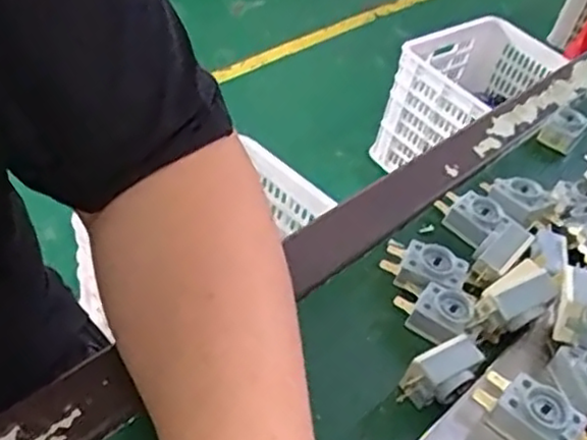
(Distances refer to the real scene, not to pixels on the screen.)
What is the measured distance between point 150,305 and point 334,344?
126 millimetres

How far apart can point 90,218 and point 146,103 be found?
0.083 m

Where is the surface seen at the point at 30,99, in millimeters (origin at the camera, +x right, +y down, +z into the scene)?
(-107, -49, 284)

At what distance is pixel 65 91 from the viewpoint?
0.286 m

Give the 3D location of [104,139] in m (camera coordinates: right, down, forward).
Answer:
(-0.081, -0.035, 0.300)

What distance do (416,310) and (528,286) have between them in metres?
0.061

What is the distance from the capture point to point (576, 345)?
35.0 cm

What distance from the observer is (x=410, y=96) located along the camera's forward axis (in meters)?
1.702

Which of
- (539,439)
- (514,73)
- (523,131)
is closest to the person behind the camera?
(539,439)

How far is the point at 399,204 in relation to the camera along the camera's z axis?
537 millimetres

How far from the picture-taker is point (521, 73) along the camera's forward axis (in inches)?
74.21

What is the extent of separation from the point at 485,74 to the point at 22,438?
74.78 inches

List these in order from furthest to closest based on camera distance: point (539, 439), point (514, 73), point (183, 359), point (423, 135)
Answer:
point (514, 73) → point (423, 135) → point (539, 439) → point (183, 359)

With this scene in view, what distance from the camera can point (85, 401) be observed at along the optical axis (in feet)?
1.064

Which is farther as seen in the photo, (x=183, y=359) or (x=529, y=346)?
(x=529, y=346)

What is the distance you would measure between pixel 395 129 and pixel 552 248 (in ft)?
4.508

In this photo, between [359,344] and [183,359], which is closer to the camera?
[183,359]

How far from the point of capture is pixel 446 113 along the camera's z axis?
1600mm

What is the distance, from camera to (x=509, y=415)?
0.321m

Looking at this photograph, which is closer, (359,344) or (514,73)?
(359,344)

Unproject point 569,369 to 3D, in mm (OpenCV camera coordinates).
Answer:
(136, 74, 347)

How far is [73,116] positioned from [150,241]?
0.202ft

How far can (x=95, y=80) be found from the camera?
289 millimetres
